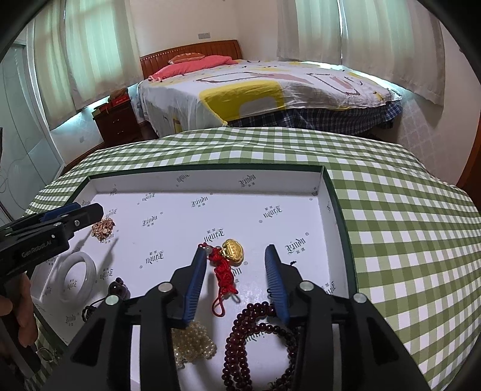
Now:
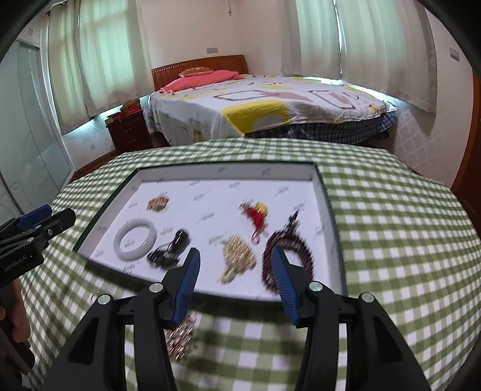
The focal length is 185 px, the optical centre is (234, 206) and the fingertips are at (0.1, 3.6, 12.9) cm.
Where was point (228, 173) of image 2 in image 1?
[193, 183]
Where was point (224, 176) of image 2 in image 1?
[187, 188]
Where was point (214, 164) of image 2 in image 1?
[173, 169]
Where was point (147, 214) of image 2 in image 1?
[91, 244]
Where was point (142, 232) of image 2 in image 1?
[83, 272]
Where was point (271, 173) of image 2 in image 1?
[254, 183]
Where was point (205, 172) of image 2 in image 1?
[163, 181]
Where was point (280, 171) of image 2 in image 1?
[268, 180]
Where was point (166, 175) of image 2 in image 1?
[120, 185]
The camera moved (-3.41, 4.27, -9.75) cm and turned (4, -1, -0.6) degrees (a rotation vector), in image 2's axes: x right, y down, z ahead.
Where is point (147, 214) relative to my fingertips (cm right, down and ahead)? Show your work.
Same point in image 1: (91, 244)
Lens distortion: too large to triangulate
Depth ≈ 26.8 cm
Right of the camera ≈ -13.8 cm
Down from the camera ≈ 1.3 cm
From the fingertips = (right, down, depth) − fingertips = (-13.8, 1.3, 26.8) − (0.1, 3.6, 12.9) = (-13.9, -2.3, 13.9) cm
Would closing now pinch that exact spot? no
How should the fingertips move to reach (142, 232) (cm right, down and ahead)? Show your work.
Same point in image 1: (83, 272)
Lens distortion: too large to triangulate
Depth ≈ 24.1 cm
Right of the camera ≈ -13.2 cm
Down from the camera ≈ 3.7 cm
From the fingertips = (right, down, depth) − fingertips = (-13.2, 3.7, 24.1) − (0.1, 3.6, 12.9) = (-13.3, 0.1, 11.2) cm
Would closing now pinch that exact spot? no
